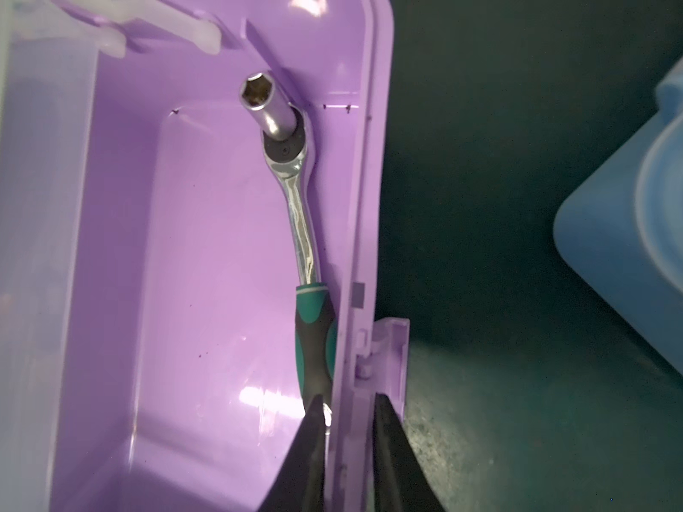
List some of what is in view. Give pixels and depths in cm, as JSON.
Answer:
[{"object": "wrench", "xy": [304, 231], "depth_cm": 14.4}, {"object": "purple toolbox", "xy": [202, 266], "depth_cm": 16.6}]

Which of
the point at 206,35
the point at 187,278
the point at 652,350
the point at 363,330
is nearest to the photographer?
the point at 363,330

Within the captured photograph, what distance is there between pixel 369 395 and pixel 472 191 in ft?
0.359

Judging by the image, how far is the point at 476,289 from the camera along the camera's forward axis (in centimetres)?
14.3

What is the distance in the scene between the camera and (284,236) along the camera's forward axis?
15.5cm

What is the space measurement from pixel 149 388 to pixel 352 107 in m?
0.191

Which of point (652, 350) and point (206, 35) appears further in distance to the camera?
point (652, 350)

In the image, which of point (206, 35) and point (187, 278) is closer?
point (206, 35)

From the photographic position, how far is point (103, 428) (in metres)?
0.161

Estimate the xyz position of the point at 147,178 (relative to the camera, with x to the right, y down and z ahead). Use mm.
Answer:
(-118, -44, 172)

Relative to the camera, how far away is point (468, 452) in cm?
14.1

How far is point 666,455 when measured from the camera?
0.126 meters

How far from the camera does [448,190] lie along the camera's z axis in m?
0.148

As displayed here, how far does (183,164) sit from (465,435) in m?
0.206

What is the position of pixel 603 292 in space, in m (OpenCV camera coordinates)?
(0.113, 0.014, 0.125)

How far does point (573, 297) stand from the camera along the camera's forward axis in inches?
5.30

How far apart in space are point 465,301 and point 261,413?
120 millimetres

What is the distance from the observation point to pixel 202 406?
0.163 m
